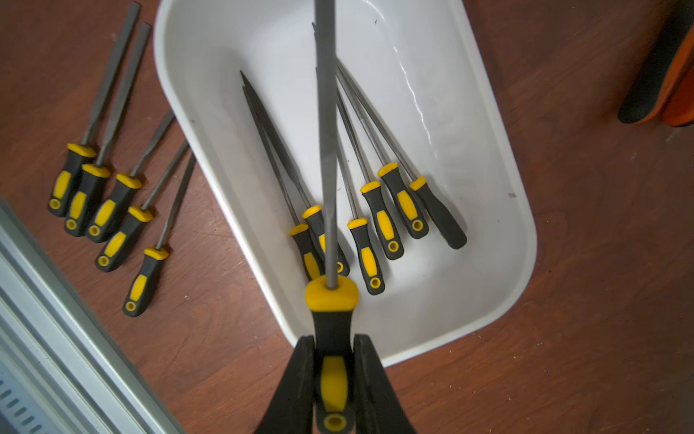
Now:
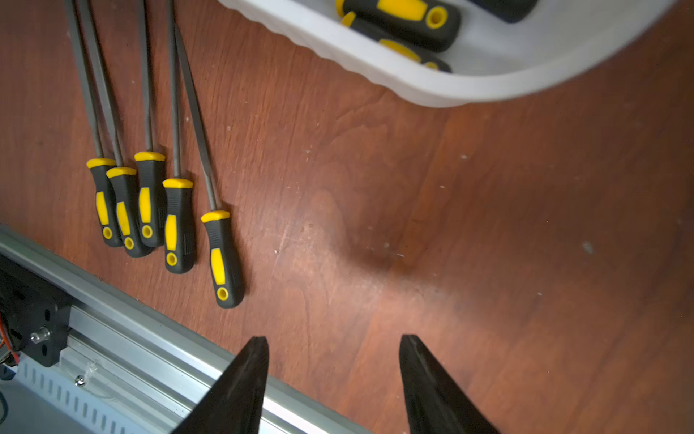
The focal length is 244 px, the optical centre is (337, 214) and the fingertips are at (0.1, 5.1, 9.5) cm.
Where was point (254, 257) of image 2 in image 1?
[167, 290]
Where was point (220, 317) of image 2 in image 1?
[117, 312]
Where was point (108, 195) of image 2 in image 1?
[73, 179]
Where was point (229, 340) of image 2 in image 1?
[113, 326]
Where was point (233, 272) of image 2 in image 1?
[146, 295]
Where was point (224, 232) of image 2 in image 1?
[156, 269]
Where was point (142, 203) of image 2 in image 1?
[103, 210]
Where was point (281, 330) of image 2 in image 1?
[158, 342]
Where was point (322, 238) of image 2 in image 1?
[222, 309]
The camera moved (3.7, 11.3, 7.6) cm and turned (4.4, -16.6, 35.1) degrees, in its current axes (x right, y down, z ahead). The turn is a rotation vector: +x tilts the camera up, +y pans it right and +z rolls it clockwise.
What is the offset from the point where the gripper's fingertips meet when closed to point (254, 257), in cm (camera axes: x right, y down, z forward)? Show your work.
Match in image 1: (167, 290)
Lens distortion: small
With the camera's turn undone = (167, 290) rotated by (-4.4, 16.6, -35.1) degrees = (319, 359)
Disparity in y = 359 - 257 = 102 px
Pixels from centre = 359 - 214 = 145 px
Depth = (focal length * move down - pixels from centre * move ahead) / disparity = (244 * 11.3 - 145 * 7.6) / 102 = (2757.2 - 1102) / 102 = 1655.2 / 102 = 16.2 cm
Right of the camera ~ -5.6 cm
Down from the camera ~ 2.7 cm
Offset = (right, down, depth) - fingertips = (-5.6, 2.7, 16.2) - (0.1, 5.1, 9.5) = (-5.7, -2.4, 6.7) cm
Between the fingers? no
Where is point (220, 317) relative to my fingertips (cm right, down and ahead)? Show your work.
Match in image 1: (117, 312)
Lens distortion: small
With the camera's turn undone = (117, 312) rotated by (-4.4, 16.6, -35.1) degrees = (296, 396)
Disparity in y = 396 - 317 = 79 px
Pixels from centre = 396 - 214 = 182 px
Depth = (focal length * move down - pixels from centre * move ahead) / disparity = (244 * 11.3 - 182 * 7.6) / 79 = (2757.2 - 1383.2) / 79 = 1374 / 79 = 17.4 cm
Right of the camera ~ -8.4 cm
Down from the camera ~ 6.9 cm
Offset = (right, down, depth) - fingertips = (-8.4, 6.9, 17.4) - (0.1, 5.1, 9.5) = (-8.5, 1.8, 7.9) cm
Between the fingers? no
